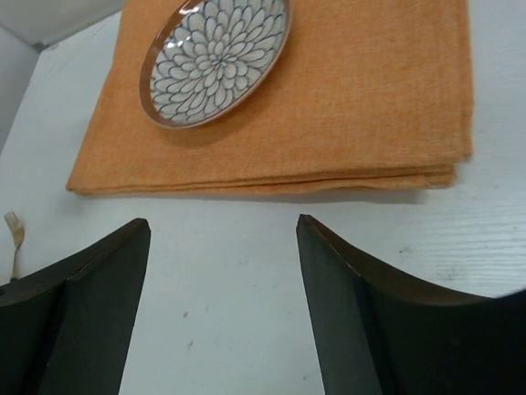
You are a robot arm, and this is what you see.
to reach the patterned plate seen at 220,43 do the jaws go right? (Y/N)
N

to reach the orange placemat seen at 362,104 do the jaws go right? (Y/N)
Y

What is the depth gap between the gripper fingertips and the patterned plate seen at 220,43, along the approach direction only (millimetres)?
320 millimetres

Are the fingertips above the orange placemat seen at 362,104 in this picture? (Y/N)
N

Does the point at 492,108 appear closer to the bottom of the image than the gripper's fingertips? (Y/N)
N

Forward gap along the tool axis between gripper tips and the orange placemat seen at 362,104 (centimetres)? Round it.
16 centimetres

